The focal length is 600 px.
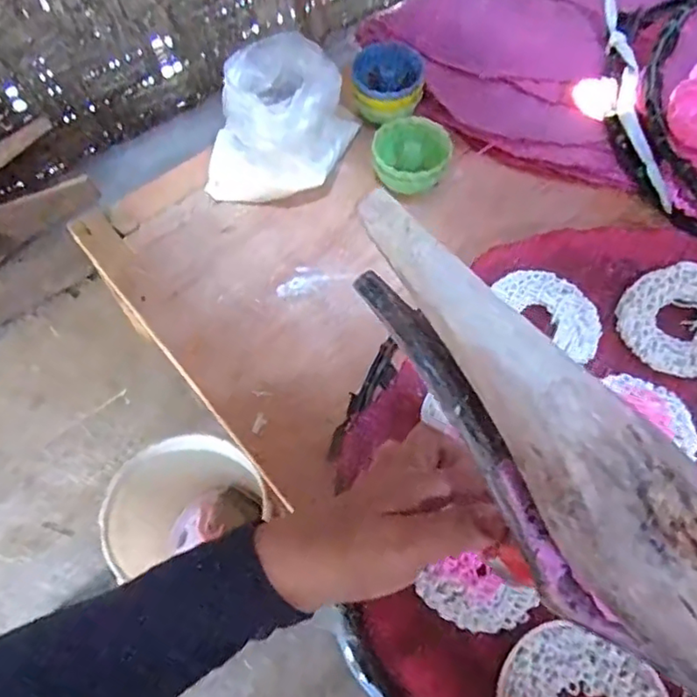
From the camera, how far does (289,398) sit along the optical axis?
41.8cm

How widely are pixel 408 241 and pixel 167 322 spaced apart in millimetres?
274

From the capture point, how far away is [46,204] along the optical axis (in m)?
0.601

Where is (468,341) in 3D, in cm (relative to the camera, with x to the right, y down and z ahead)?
(4.4, -0.3, 22.0)

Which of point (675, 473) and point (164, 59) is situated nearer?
point (675, 473)

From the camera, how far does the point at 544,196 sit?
499 mm

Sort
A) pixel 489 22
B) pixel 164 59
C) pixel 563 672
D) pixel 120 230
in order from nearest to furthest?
pixel 563 672, pixel 120 230, pixel 489 22, pixel 164 59

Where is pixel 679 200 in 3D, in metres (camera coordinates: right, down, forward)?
(0.256, -0.114, 0.467)

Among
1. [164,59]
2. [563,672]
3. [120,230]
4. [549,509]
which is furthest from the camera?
[164,59]

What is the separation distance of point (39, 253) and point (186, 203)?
0.761 feet

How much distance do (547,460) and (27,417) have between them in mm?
749

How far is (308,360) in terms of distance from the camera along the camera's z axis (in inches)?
17.11

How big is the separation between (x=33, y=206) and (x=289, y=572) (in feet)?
1.624

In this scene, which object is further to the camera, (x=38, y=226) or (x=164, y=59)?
(x=164, y=59)

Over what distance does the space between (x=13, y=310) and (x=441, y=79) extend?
0.512 m

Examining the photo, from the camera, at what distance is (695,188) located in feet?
1.517

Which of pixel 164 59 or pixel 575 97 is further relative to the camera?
pixel 164 59

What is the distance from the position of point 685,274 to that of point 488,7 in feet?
1.150

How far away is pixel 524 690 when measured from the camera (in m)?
0.317

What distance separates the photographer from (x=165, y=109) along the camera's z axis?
29.16 inches

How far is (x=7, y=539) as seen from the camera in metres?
0.926

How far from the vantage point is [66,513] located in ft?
3.186

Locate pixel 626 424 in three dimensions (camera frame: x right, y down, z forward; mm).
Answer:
(100, 27, 217)
